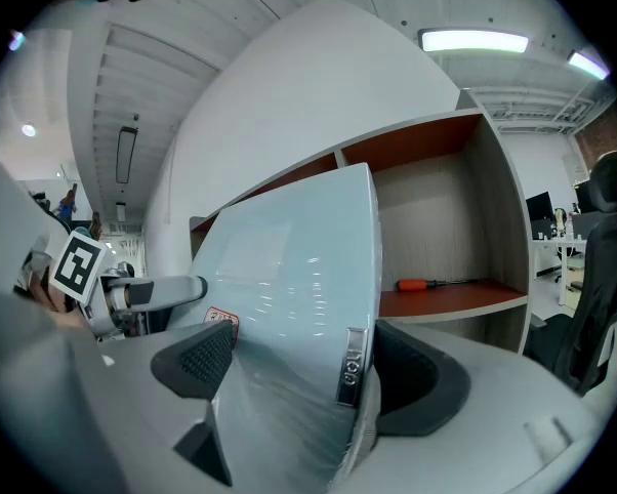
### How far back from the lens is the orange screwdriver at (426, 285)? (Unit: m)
0.260 m

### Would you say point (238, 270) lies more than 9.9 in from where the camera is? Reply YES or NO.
NO

